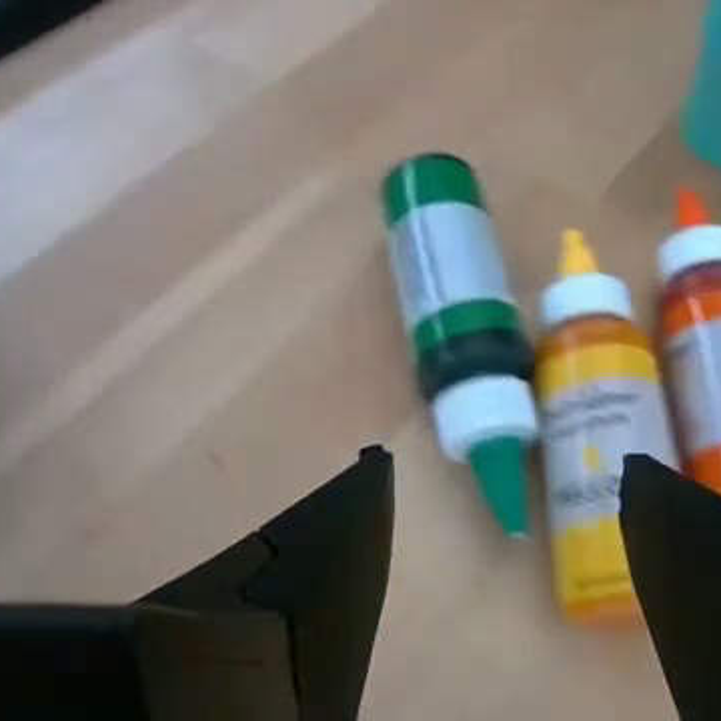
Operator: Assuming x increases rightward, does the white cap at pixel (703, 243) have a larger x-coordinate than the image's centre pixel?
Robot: yes
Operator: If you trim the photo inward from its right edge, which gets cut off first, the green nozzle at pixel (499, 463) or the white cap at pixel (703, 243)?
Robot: the white cap
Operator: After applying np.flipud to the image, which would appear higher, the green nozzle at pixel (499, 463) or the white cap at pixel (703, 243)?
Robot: the green nozzle
